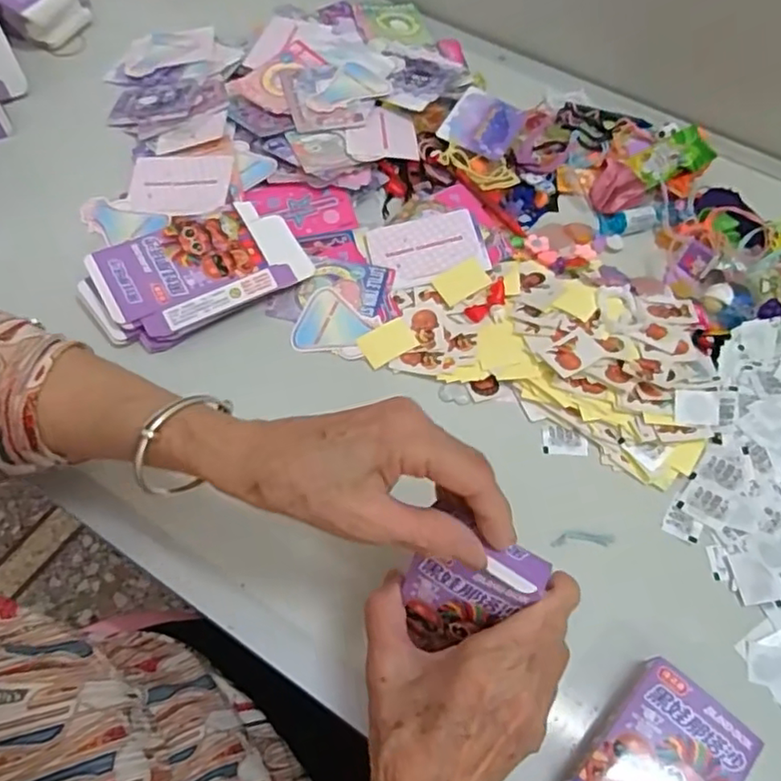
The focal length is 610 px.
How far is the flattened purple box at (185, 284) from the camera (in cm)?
46.3
